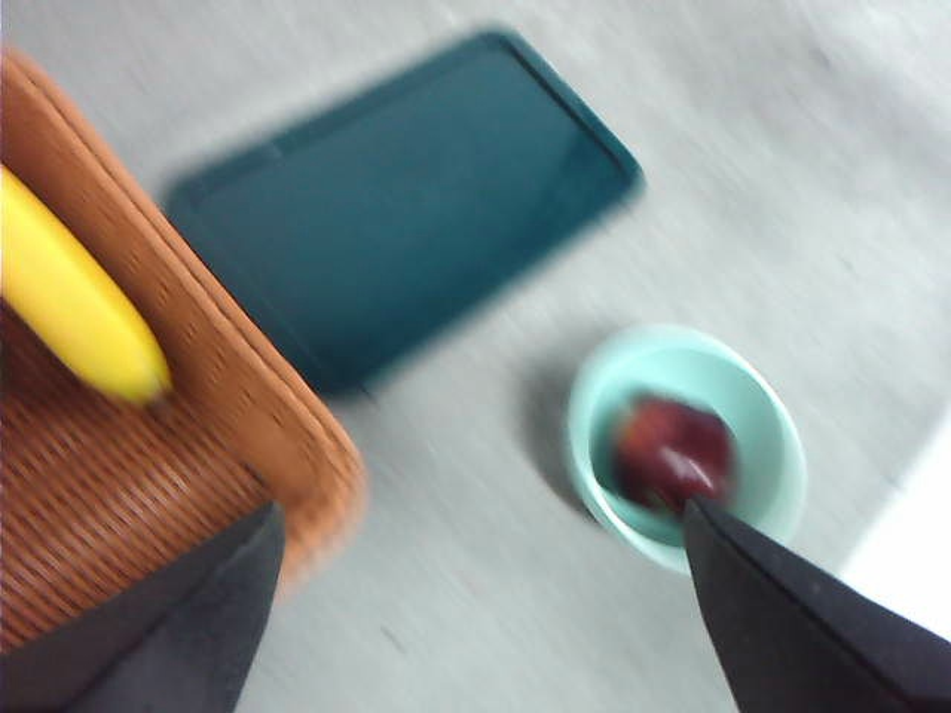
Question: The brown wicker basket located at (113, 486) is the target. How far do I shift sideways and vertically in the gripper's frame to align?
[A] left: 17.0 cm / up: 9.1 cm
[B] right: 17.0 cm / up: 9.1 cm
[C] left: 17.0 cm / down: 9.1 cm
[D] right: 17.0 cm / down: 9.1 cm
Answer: [C] left: 17.0 cm / down: 9.1 cm

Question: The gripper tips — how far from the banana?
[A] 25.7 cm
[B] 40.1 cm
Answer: [A] 25.7 cm

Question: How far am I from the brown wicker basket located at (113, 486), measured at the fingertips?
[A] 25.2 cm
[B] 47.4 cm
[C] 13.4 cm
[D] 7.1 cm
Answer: [A] 25.2 cm

